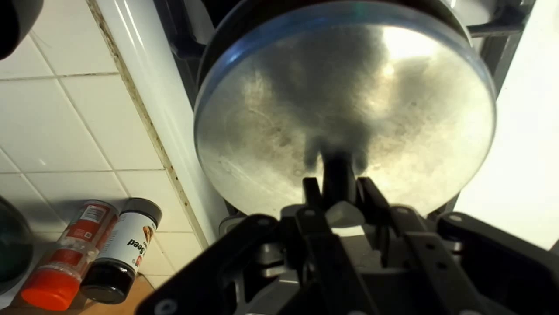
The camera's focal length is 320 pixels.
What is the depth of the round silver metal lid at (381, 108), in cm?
14.8
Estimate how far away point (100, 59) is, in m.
0.269
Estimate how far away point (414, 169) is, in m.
0.169
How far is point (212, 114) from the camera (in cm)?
15.7
